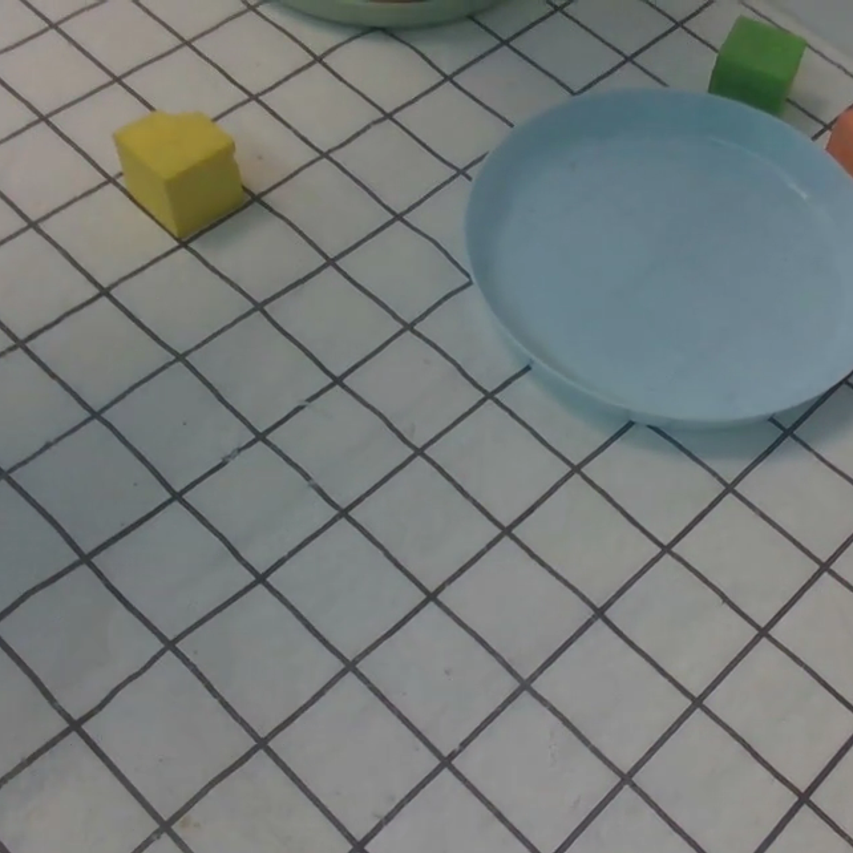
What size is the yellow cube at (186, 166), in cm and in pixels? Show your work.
Physical span ~ 5.1 cm
Opposite edges: (132, 194), (233, 143)
Span in pixels = sqrt((233 - 132)**2 + (194 - 143)**2) = 113 px
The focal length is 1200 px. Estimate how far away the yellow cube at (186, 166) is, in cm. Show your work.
Depth = focal length * physical span / span in pixels = 1200 * 5.1 / 113 = 54.2 cm
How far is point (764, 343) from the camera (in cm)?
52.0
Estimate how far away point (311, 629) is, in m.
0.43
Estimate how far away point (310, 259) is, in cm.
52.2
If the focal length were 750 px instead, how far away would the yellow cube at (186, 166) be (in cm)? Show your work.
Depth = focal length * physical span / span in pixels = 750 * 5.1 / 113 = 33.8 cm
